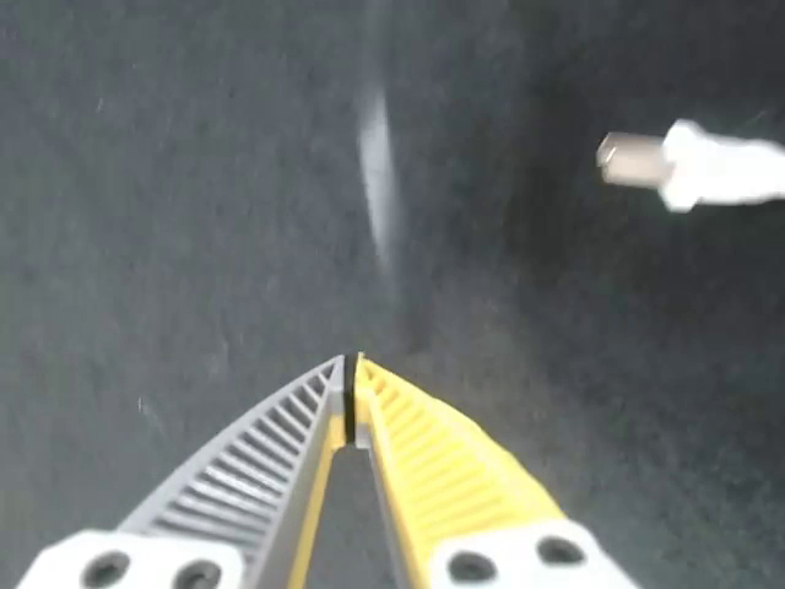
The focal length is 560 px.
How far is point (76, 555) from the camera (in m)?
0.07
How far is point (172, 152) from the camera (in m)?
0.20
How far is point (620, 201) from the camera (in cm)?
14.3
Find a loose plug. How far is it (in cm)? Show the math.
Location: (699, 166)
Opposite edges: (690, 120), (690, 209)
Span in the image = 209 − 120 = 89 px
Actual span ≈ 2.2 cm
Distance = focal length × actual span / span in the image = 560 × 2.2 / 89 = 13.8 cm
